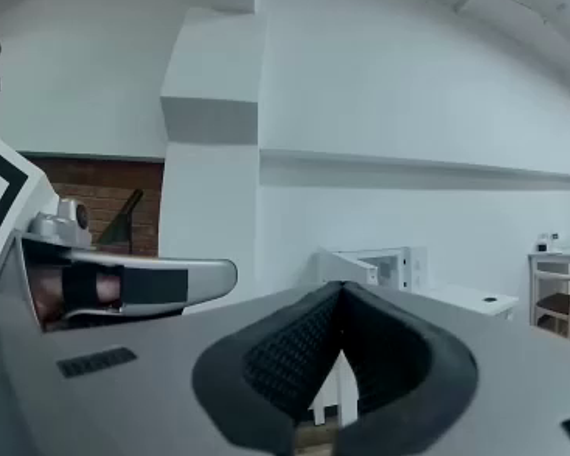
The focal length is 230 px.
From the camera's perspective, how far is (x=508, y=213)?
1346 millimetres

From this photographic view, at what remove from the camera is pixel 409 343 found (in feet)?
0.236

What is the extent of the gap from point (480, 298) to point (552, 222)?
6.051 ft

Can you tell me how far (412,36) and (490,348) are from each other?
1.884 m

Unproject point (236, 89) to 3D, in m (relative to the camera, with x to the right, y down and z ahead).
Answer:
(-0.217, -0.534, 0.842)

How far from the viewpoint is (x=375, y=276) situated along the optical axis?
61.1cm

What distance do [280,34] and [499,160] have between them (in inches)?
66.81

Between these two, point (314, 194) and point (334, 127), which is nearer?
point (334, 127)

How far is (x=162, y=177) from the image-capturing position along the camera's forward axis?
1103mm

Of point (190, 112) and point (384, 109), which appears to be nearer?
point (190, 112)

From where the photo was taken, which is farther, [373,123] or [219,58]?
[373,123]

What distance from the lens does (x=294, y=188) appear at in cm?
121.5

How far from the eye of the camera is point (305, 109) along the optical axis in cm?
104.6

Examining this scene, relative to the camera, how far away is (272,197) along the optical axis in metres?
1.208

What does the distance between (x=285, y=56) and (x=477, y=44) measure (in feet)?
5.909

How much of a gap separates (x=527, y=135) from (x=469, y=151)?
87.7cm

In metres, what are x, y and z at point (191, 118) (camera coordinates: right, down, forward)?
(-0.403, -0.425, 0.903)

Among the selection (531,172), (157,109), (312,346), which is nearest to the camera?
(312,346)

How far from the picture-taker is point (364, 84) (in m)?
1.069

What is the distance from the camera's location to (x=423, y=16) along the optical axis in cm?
110.8

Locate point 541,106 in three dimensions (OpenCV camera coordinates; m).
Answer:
(2.533, -1.088, 1.227)

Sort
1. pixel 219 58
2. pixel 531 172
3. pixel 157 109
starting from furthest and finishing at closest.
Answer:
pixel 531 172 → pixel 157 109 → pixel 219 58

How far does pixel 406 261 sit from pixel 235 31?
4.273ft
